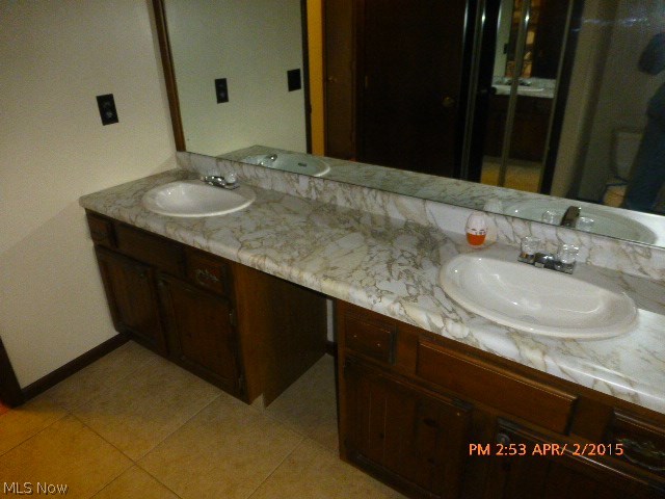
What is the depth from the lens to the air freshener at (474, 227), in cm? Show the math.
Opposite edges: (476, 212), (476, 247)
True size across the view ~ 11.4 cm
Size in the image = 247 - 212 = 35 px
Focal length ~ 460 px
Distance = focal length * true size / size in the image = 460 * 11.4 / 35 = 149.8 cm
